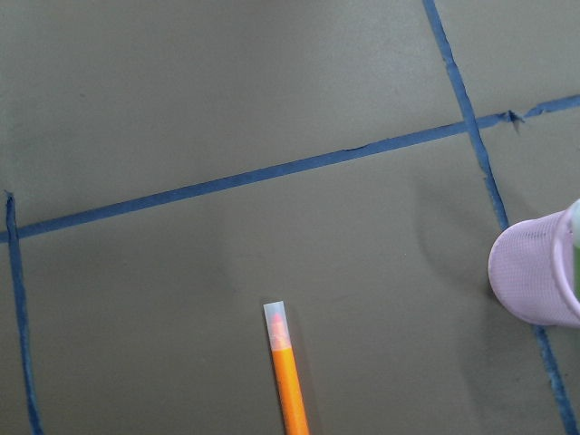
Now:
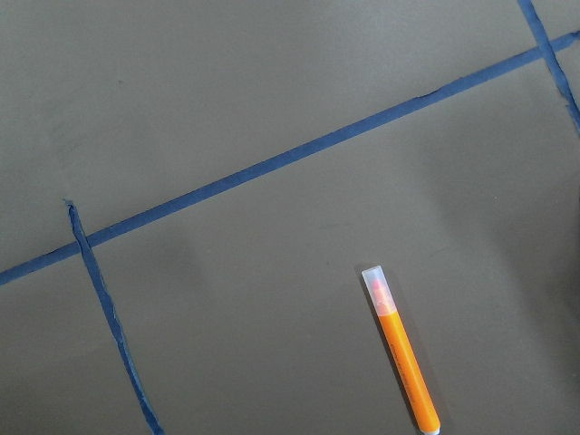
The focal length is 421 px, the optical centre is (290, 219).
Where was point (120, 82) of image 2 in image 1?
[81, 95]
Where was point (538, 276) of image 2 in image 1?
[437, 338]
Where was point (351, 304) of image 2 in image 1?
[249, 334]
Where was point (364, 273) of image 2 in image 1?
[266, 306]
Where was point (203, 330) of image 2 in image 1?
[103, 336]
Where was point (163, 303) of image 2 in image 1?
[71, 303]
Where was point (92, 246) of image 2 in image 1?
[20, 239]
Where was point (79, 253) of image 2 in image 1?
[6, 242]
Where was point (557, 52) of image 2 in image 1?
[482, 129]
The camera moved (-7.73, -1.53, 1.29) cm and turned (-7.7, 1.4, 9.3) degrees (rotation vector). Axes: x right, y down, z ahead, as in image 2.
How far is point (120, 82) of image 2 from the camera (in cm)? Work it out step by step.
Same point in image 1: (81, 95)
Lens distortion: small
Without the rotation = (81, 95) rotated by (7.7, -1.4, -9.3) degrees = (35, 68)
Parallax in x = 35 − 120 = -85 px
Pixels from centre = 35 − 290 = -255 px
Depth = (focal length × move right − pixels from centre × move ahead) ÷ parallax = (421 × (-7.73) − (-255) × 1.29) ÷ (-85) = (-3254.33 − (-328.95)) ÷ (-85) = -2925.38 ÷ (-85) = 34.4 cm
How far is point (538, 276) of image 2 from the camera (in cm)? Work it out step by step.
Same point in image 1: (437, 338)
Lens distortion: small
Without the rotation = (437, 338) rotated by (7.7, -1.4, -9.3) degrees = (434, 255)
Parallax in x = 434 − 538 = -104 px
Pixels from centre = 434 − 290 = 144 px
Depth = (focal length × move right − pixels from centre × move ahead) ÷ parallax = (421 × (-7.73) − 144 × 1.29) ÷ (-104) = (-3254.33 − 185.76) ÷ (-104) = -3440.09 ÷ (-104) = 33.1 cm
